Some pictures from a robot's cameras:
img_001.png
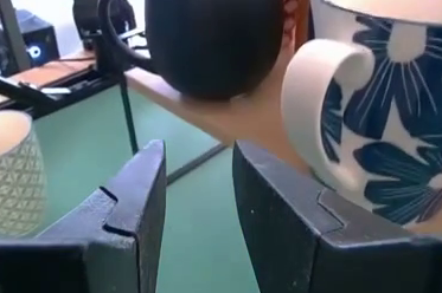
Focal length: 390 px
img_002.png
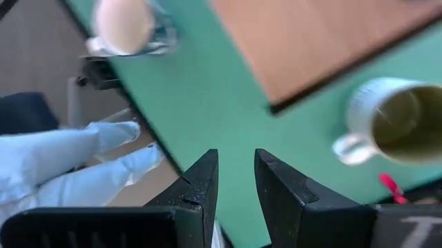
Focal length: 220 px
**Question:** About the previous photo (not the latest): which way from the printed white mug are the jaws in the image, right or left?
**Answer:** Right

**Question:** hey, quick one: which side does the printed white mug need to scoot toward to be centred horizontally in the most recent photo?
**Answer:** Left

